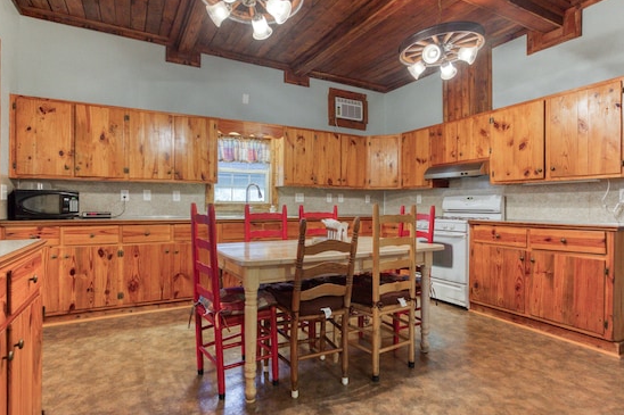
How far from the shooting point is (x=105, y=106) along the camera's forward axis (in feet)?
11.4

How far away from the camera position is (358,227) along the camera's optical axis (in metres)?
2.07

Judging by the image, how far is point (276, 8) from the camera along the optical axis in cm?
204

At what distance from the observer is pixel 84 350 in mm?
2509

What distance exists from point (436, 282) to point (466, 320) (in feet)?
2.24

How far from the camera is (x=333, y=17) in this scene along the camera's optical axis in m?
3.56

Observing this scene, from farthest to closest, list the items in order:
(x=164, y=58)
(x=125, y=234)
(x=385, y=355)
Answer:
(x=164, y=58)
(x=125, y=234)
(x=385, y=355)

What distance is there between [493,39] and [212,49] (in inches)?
132

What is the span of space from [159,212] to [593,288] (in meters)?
4.24

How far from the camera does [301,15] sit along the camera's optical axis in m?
3.48

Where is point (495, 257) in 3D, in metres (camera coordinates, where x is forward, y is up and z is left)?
(3.49, -0.49, -1.80)

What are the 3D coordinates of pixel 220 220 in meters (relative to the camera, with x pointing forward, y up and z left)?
(3.78, -0.14, 1.03)

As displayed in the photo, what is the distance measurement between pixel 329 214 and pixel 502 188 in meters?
2.04

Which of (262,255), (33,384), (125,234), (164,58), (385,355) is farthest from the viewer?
(164,58)

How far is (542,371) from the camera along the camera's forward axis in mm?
2383

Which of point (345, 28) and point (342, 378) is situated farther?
point (345, 28)

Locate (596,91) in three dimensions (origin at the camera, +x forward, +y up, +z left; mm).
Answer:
(3045, 995, -2421)

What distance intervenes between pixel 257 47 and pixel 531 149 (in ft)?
10.6

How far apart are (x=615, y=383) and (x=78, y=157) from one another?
185 inches

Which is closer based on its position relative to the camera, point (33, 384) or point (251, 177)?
point (33, 384)

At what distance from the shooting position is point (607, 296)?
2.74 m

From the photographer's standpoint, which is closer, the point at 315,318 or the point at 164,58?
the point at 315,318

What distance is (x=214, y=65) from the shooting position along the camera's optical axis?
170 inches
